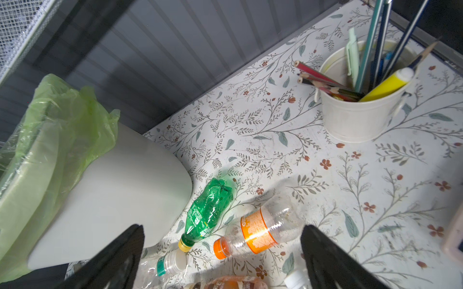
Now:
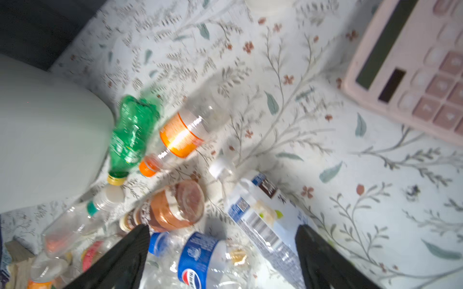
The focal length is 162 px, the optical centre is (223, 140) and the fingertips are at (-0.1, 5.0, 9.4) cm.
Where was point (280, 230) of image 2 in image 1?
out of view
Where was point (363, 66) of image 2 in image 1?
out of view
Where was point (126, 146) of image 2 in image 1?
[203, 221]
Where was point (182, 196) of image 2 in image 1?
out of view
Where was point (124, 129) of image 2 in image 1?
[205, 205]
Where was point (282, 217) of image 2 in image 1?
out of view
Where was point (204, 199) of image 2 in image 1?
out of view
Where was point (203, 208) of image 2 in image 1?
out of view
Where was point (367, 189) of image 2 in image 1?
out of view
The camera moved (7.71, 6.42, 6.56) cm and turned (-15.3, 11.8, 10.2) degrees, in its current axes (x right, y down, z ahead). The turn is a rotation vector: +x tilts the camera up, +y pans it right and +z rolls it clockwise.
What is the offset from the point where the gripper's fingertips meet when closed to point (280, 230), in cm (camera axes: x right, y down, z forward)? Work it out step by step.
In image 1: out of view, so can't triangulate
Estimated depth: about 15.5 cm
Right of the camera: about 5.5 cm
Down from the camera: about 8.1 cm
From the fingertips = (right, down, depth) - fingertips = (5.5, 8.1, 15.5) - (-0.1, 5.0, 9.4) = (5.6, 3.1, 6.1) cm
If I closed now, would that point be between the fingertips? no
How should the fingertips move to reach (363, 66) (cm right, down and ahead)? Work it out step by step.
In image 1: out of view, so can't triangulate
Estimated depth: about 15.8 cm
Right of the camera: about 13.7 cm
Down from the camera: about -6.8 cm
From the fingertips = (right, down, depth) - fingertips = (13.7, -6.8, 15.8) - (-0.1, 5.0, 9.4) = (13.8, -11.8, 6.4) cm
If I closed now, would that point be between the fingertips? no
